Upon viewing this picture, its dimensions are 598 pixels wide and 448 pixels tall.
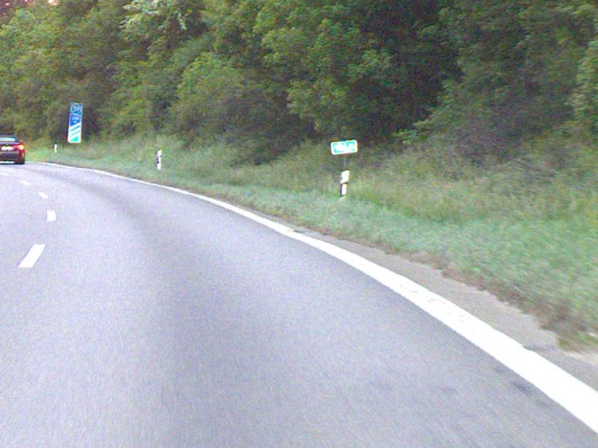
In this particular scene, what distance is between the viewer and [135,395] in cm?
1568

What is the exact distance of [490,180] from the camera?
47313 mm

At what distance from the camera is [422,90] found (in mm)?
68431

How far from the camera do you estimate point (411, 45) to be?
6849cm

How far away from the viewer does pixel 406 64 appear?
66.1m

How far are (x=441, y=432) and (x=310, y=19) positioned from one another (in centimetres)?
5664

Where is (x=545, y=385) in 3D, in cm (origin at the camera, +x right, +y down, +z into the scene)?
(152, 99, 1675)

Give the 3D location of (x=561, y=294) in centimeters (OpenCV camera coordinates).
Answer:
(220, 58, 2264)

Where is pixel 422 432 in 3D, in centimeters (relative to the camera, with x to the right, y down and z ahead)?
(65, 109, 1430)

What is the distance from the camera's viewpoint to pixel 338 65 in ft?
225

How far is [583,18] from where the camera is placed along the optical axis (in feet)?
174

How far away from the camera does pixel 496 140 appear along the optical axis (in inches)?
2188

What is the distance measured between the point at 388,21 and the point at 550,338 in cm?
4838

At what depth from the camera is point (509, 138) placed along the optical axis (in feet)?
179
